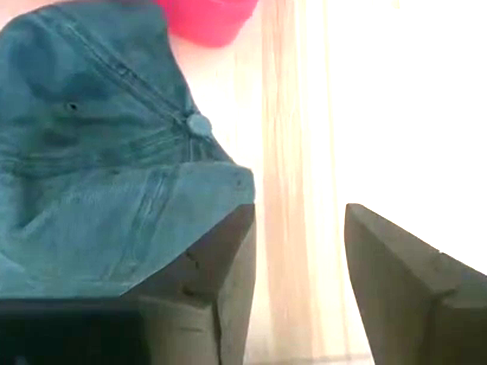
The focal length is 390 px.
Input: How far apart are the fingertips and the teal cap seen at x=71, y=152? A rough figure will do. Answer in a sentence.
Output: The straight-line distance between the gripper tips and the teal cap seen at x=71, y=152 is 15 centimetres.
